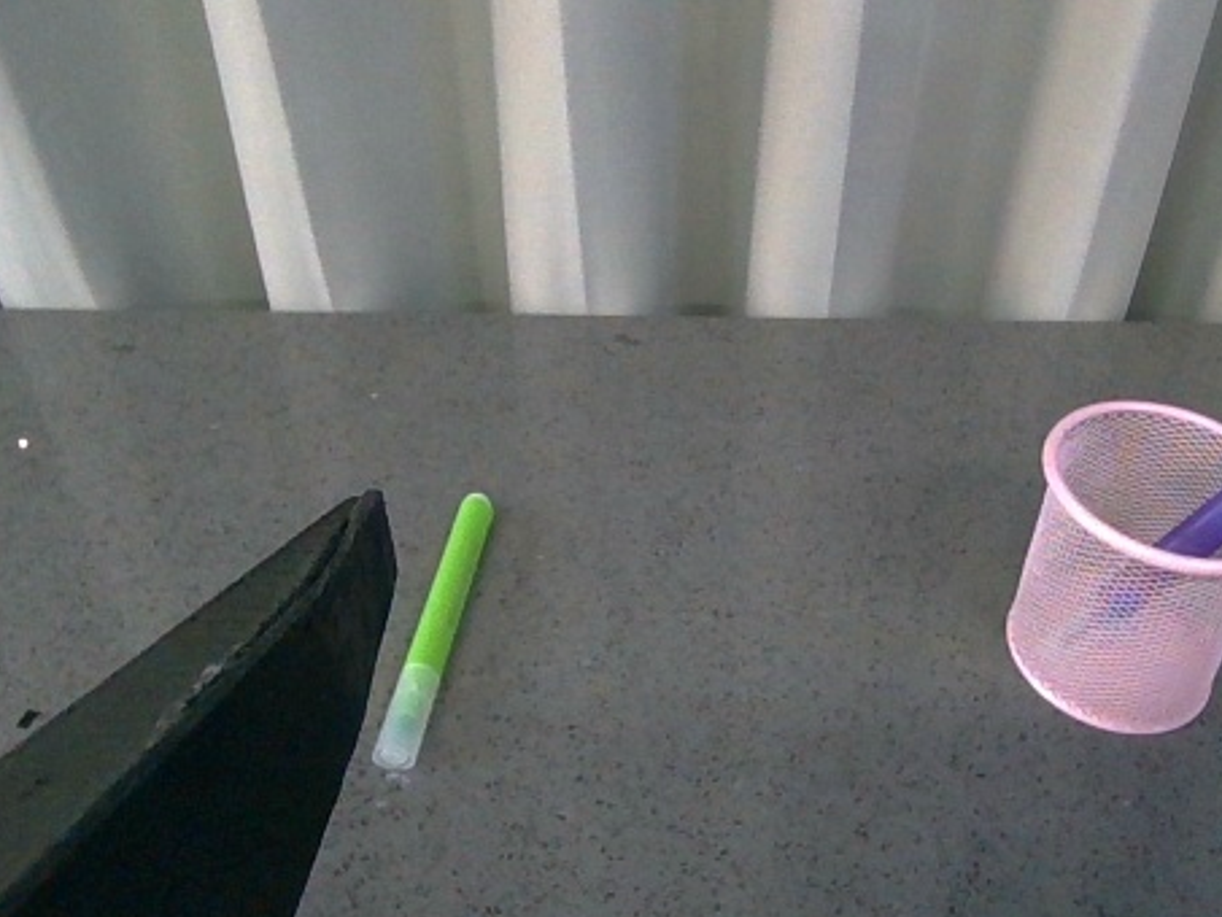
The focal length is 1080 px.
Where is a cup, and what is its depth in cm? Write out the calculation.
Pixel: (1118, 621)
Edges: (1105, 729), (1175, 408)
Apparent size = sqrt((1175 - 1105)**2 + (729 - 408)**2) = 329 px
Physical size ~ 12.7 cm
Distance = focal length * physical size / apparent size = 1080 * 12.7 / 329 = 41.7 cm
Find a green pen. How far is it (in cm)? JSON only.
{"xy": [416, 689], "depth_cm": 40.1}
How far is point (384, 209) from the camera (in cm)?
64.1
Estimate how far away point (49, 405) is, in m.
0.561
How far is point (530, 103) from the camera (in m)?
0.580
